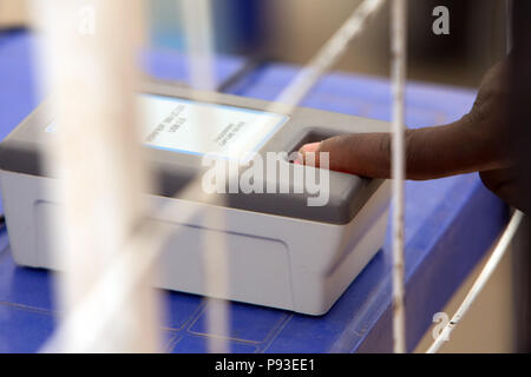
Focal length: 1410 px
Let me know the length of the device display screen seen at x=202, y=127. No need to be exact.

~9 cm

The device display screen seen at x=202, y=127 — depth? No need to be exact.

~59 cm

